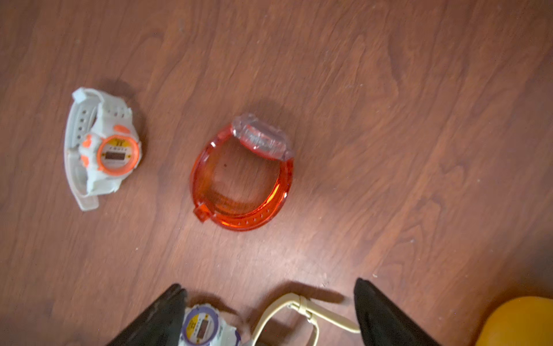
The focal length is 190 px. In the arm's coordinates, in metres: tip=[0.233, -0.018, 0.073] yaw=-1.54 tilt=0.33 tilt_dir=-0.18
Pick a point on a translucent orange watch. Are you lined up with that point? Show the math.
Translucent orange watch: at (263, 139)
Spot straight below the gripper: (267, 231)
Offset right in the picture ≈ -0.003 m
Offset up in the picture ≈ 0.067 m
Picture right, in the arm's axes = (cos(yaw), sin(yaw)) = (cos(-1.54), sin(-1.54)) = (0.031, -1.000)
Picture up, in the arm's axes = (-sin(yaw), cos(yaw)) = (1.000, 0.031)
Move = offset right · picture right + offset up · picture up = -0.003 · (0.031, -1.000) + 0.067 · (1.000, 0.031) = (0.067, 0.005) m
New position = tip + move = (0.233, -0.018) + (0.067, 0.005) = (0.300, -0.013) m
Length of the move = √(0.067² + 0.005²) = 0.067 m
Lined up (within 0.02 m)? 0.067 ≥ 0.02, so no
